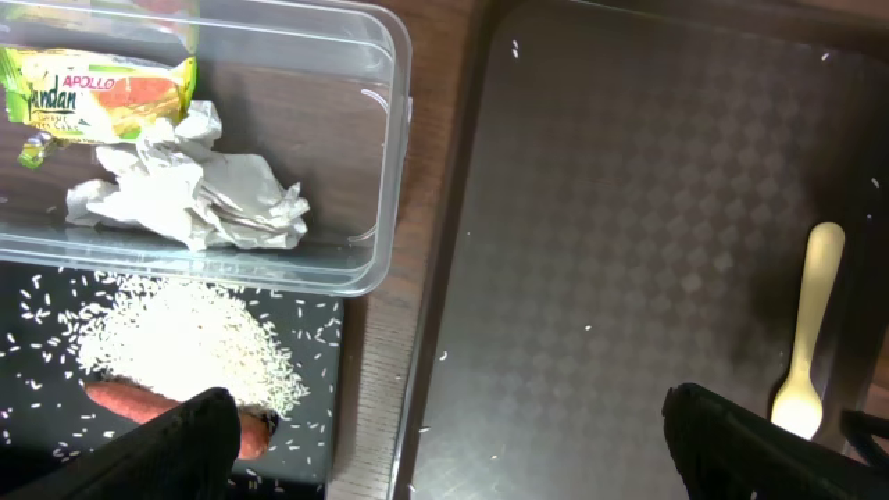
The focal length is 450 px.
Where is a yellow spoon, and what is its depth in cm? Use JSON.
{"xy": [795, 410], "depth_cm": 30.6}
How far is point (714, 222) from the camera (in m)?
0.302
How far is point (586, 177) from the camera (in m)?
0.301
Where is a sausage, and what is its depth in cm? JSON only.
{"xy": [121, 397], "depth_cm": 31.0}
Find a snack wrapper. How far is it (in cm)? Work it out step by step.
Pixel: (88, 96)
Edge pixels: (96, 143), (98, 54)
Size in pixels = √((98 - 96)² + (143 - 54)²) = 89 px
Actual size ≈ 5.5 cm
Depth = focal length × actual size / size in pixels = 450 × 5.5 / 89 = 27.8 cm
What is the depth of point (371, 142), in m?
0.299
